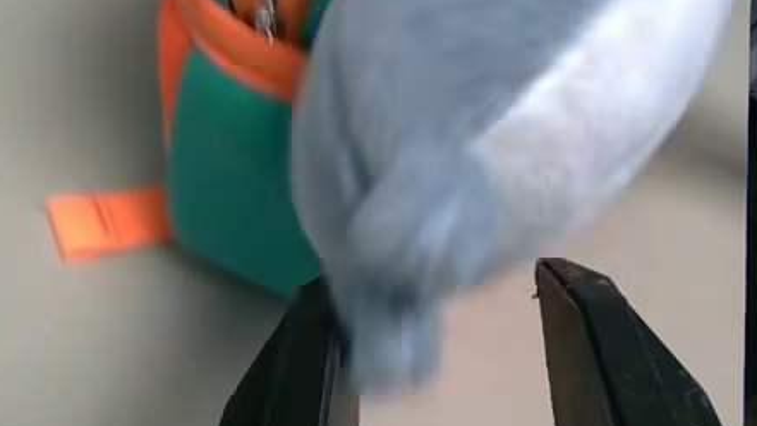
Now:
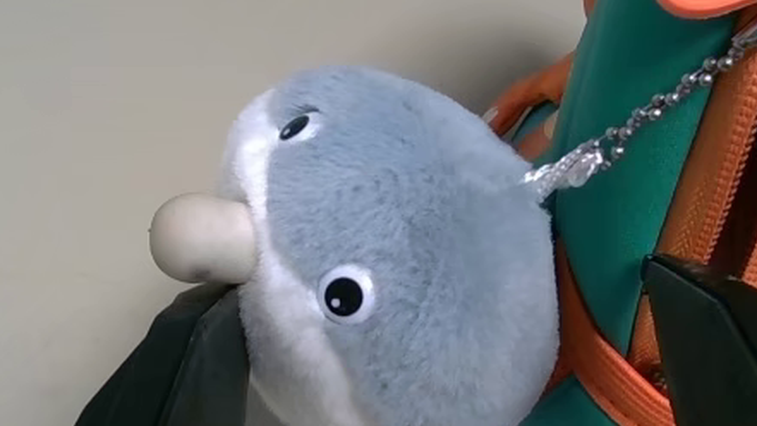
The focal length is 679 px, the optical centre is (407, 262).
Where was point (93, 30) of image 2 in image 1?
out of view
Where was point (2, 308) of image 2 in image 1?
out of view
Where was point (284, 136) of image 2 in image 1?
out of view
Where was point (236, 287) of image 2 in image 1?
out of view
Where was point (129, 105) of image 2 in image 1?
out of view
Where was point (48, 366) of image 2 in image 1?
out of view
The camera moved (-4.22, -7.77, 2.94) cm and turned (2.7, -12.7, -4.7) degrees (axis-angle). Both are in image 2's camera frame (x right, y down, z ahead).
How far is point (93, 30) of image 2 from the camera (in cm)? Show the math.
Match in image 1: out of view, so can't triangulate
Depth ≈ 32.2 cm
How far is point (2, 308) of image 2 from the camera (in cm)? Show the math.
Match in image 1: out of view, so can't triangulate
Depth ≈ 22.5 cm
